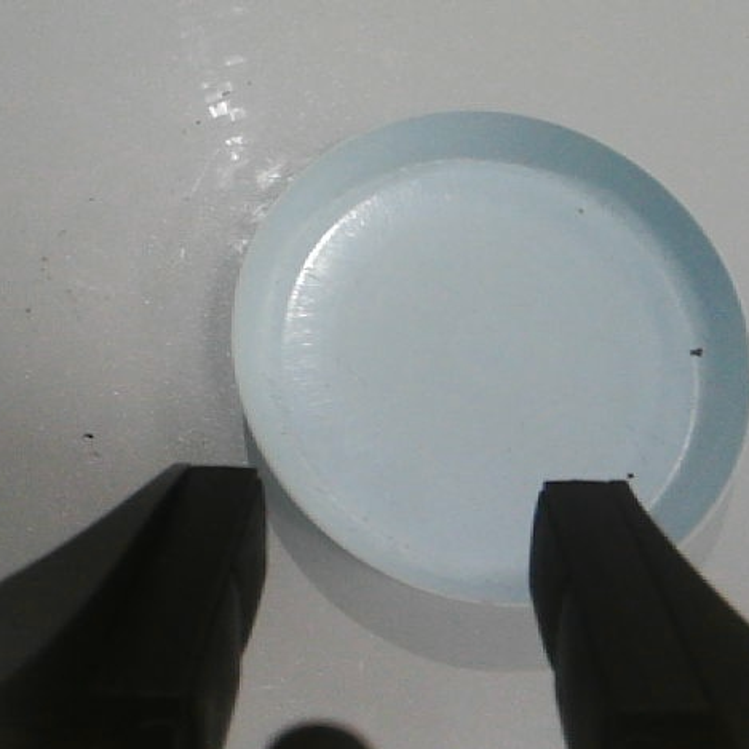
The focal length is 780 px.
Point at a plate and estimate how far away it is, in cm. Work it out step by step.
Position in the image: (484, 312)
Edges: (258, 441), (718, 259)
Apparent span = sqrt((718 - 258)^2 + (441 - 259)^2) = 495 px
True span: about 18.7 cm
Depth = focal length * true span / apparent span = 780 * 18.7 / 495 = 29.5 cm
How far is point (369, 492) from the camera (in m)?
0.27
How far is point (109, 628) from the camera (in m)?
0.08
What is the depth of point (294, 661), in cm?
24.8
